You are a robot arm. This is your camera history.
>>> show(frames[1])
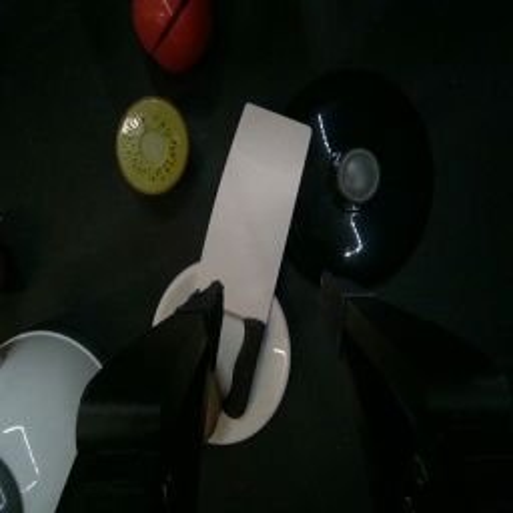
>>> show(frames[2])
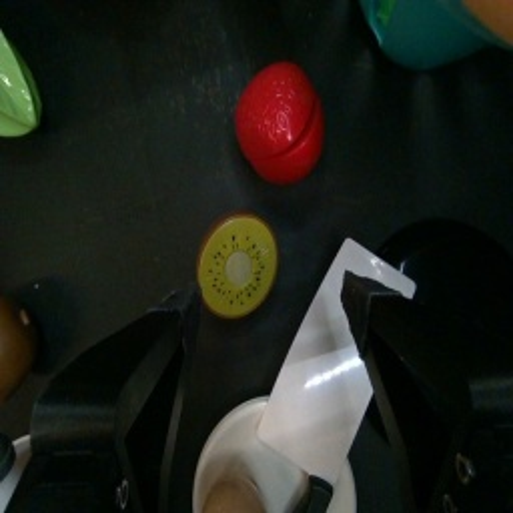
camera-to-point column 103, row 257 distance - 24.1 cm
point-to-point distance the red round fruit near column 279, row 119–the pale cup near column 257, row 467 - 17.8 cm
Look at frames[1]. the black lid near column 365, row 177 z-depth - 22.6 cm
